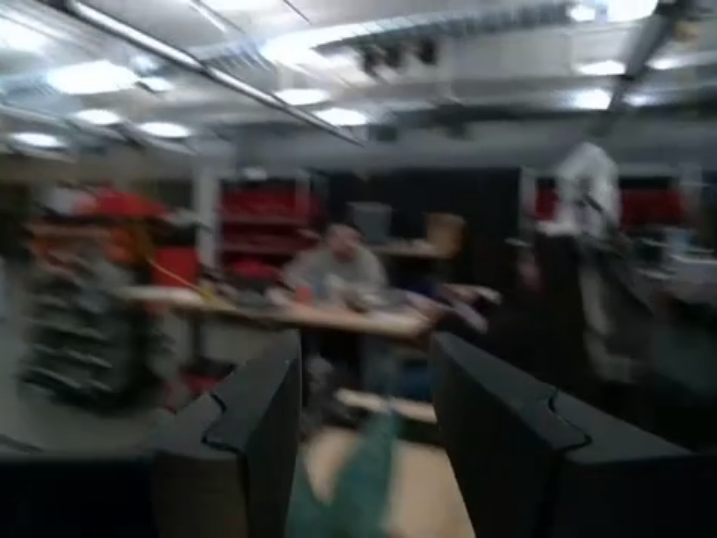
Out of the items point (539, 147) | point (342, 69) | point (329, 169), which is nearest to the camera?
point (342, 69)

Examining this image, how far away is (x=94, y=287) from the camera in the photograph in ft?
9.798

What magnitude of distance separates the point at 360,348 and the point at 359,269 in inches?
27.99

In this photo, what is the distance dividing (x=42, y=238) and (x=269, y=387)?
3.866 m

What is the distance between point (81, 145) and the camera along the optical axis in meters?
5.356

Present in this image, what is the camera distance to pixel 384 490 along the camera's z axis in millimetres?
334

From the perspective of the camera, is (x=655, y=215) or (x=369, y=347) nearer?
(x=369, y=347)

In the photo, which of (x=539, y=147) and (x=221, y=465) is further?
(x=539, y=147)

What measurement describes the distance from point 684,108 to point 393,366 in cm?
405.9

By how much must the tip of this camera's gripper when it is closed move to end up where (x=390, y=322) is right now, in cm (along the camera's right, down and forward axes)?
(14.6, 23.4, 222.7)

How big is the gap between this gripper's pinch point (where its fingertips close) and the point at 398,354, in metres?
2.673

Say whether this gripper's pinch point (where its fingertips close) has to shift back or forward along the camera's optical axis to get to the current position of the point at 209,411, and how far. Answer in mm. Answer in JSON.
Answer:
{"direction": "back", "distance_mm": 43}

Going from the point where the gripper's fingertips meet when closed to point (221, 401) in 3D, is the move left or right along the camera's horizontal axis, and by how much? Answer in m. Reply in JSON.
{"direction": "left", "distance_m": 0.022}

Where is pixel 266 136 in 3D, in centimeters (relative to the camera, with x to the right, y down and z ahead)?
(-109.9, -156.7, 567.8)

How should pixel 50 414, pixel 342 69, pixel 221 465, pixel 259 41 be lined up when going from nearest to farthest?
pixel 221 465
pixel 50 414
pixel 259 41
pixel 342 69

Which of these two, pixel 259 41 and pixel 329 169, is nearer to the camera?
pixel 259 41

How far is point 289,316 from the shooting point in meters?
2.409

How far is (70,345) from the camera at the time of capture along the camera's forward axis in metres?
3.141

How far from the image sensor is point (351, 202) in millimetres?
5462

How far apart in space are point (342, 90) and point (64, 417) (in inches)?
148.49

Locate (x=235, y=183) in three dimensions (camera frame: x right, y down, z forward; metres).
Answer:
(-1.505, -1.042, 5.785)

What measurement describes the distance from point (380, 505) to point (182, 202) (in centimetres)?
578.2

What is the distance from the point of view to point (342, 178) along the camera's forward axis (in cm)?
550.3

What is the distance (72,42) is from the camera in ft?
13.543

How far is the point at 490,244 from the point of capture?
4894 mm

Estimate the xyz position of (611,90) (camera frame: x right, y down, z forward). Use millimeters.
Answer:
(2192, -1554, 4364)

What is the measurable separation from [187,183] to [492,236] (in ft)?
11.534
